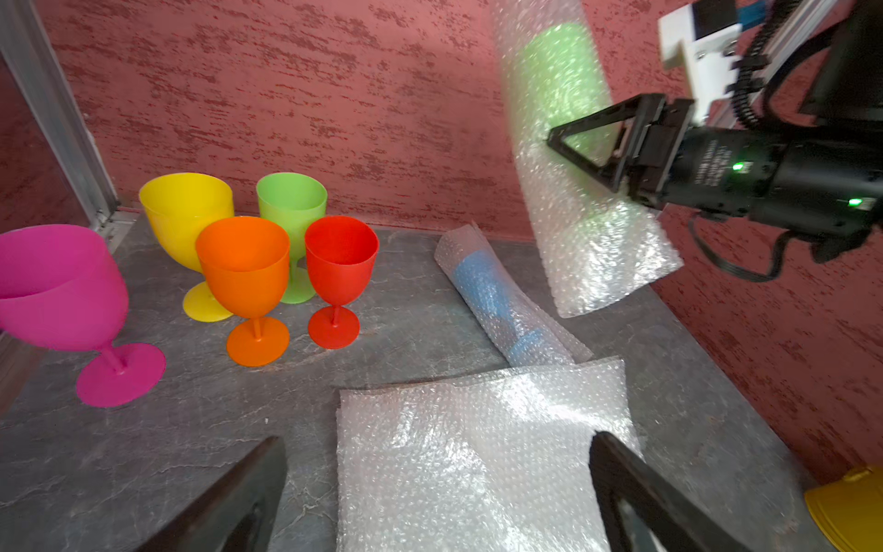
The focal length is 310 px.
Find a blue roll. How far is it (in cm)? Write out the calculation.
Location: (502, 307)
Opposite edges: (441, 238), (556, 364)
Size in the image = sqrt((556 - 441)**2 + (364 - 238)**2) = 171 px
Physical size ~ 28.1 cm
Depth = focal length * physical size / size in the image = 310 * 28.1 / 171 = 50.9 cm
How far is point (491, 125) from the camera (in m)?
0.595
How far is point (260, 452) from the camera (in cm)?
8.4
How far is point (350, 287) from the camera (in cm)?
36.2
